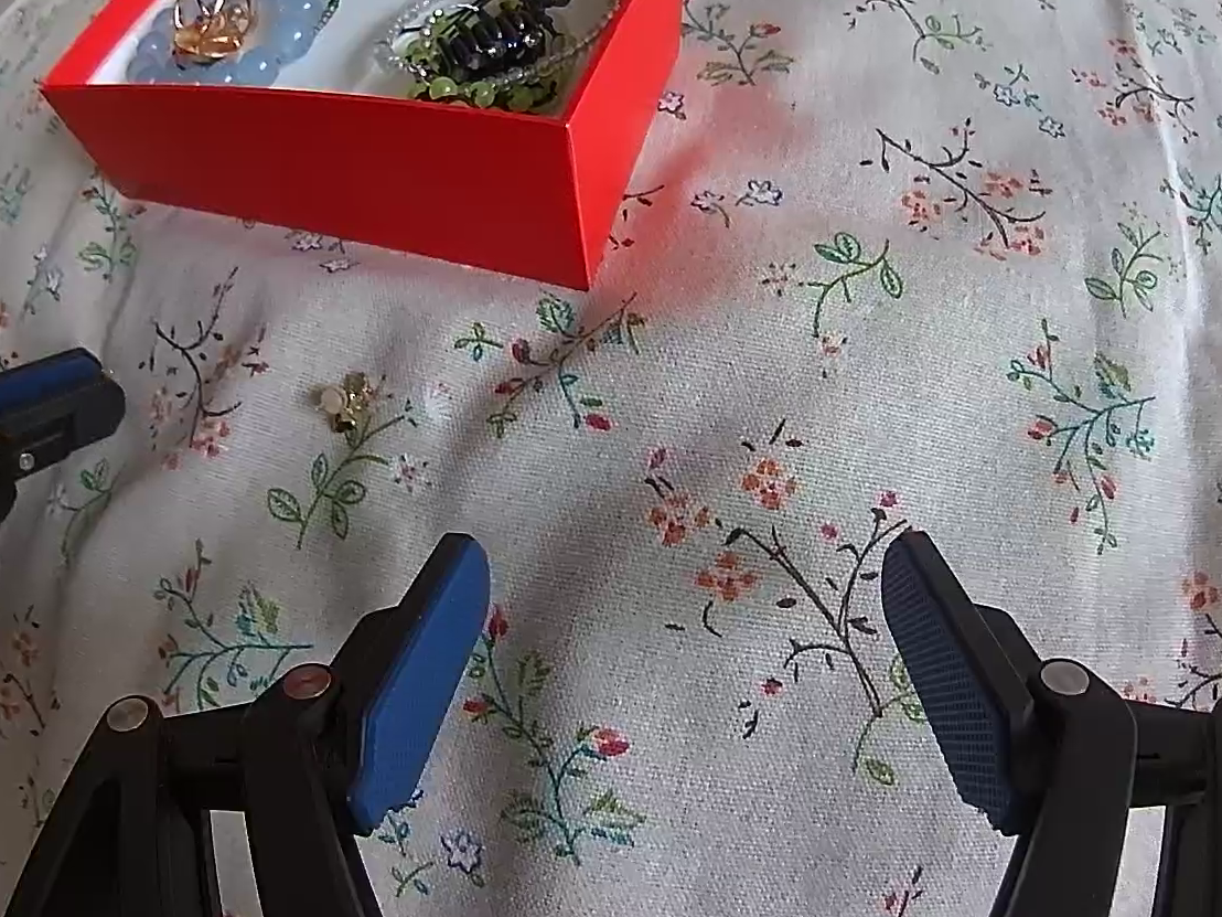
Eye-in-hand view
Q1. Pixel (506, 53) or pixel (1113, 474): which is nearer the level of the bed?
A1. pixel (1113, 474)

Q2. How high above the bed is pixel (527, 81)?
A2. 3.7 cm

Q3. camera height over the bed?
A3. 13.4 cm

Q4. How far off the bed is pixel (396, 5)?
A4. 3.0 cm

